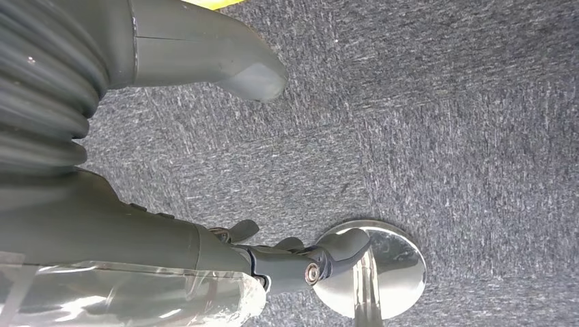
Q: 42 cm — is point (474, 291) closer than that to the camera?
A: no
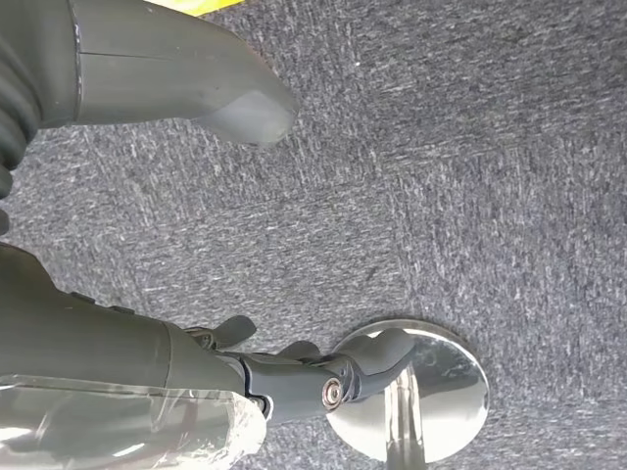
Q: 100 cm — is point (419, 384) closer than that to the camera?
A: yes
